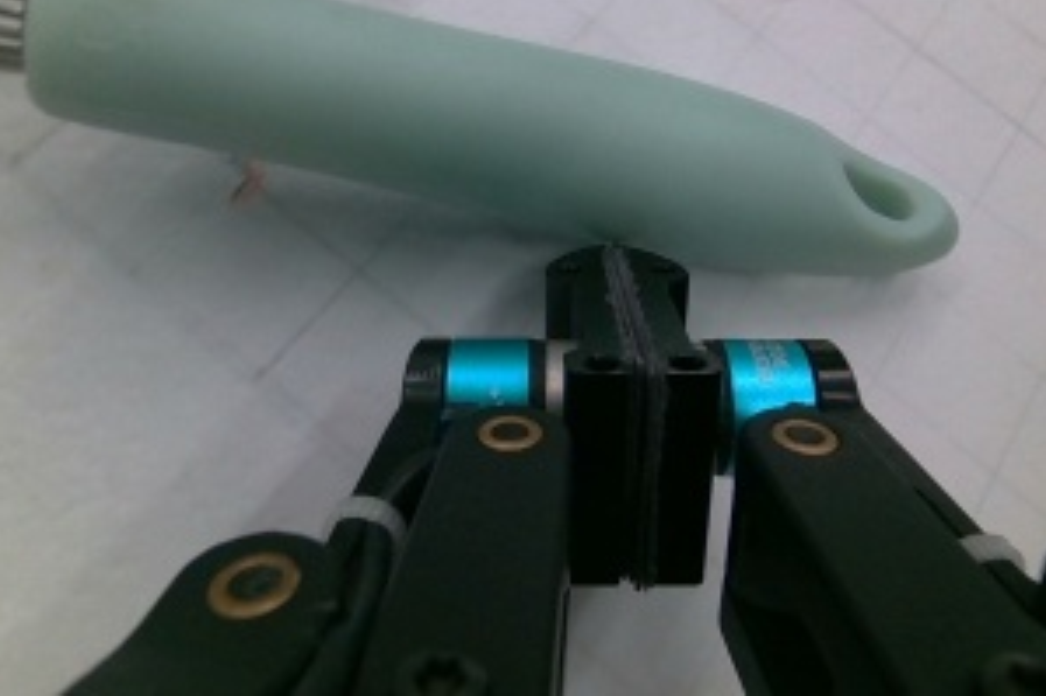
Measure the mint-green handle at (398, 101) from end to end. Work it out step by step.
Real size ~ 12.1 cm
Edges: (29, 15), (952, 230)
Apparent size = sqrt((952 - 29)**2 + (230 - 15)**2) = 948 px
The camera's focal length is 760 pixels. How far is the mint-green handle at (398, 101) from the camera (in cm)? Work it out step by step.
Depth = focal length * real size / apparent size = 760 * 12.1 / 948 = 9.7 cm
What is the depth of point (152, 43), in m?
0.090
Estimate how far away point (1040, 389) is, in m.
0.125
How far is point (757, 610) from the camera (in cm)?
7.0
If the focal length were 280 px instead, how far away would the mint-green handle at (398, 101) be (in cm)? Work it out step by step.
Depth = focal length * real size / apparent size = 280 * 12.1 / 948 = 3.6 cm
